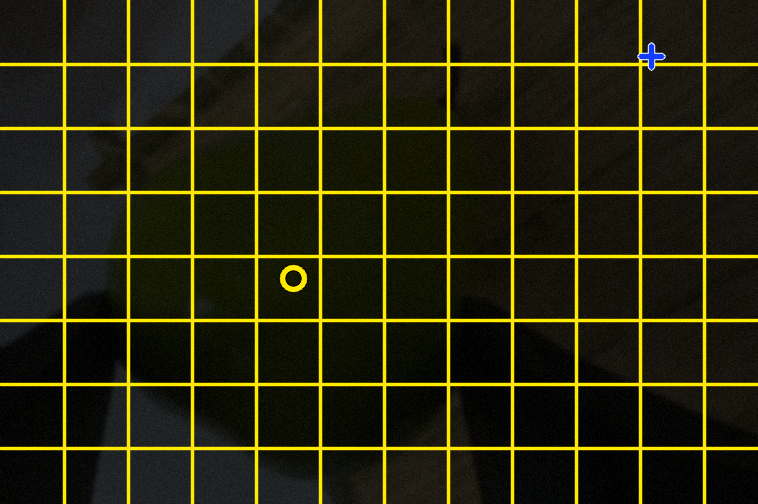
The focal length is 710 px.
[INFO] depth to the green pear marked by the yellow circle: 117 millimetres
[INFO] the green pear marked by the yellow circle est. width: 74 millimetres
